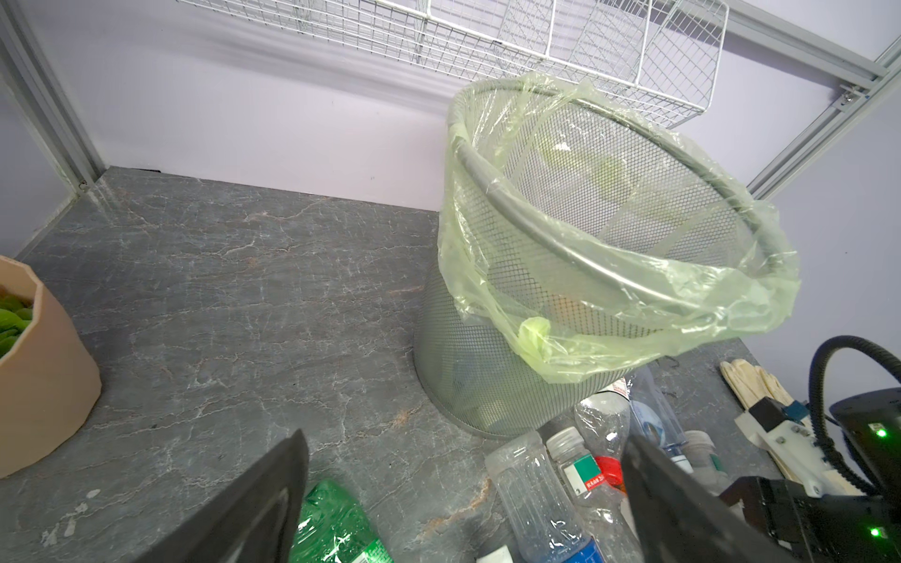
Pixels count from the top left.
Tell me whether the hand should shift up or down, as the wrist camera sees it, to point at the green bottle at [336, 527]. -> Direction: down.
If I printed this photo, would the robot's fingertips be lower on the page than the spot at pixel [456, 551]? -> No.
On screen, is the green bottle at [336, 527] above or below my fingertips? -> The green bottle at [336, 527] appears below the fingertips in the image.
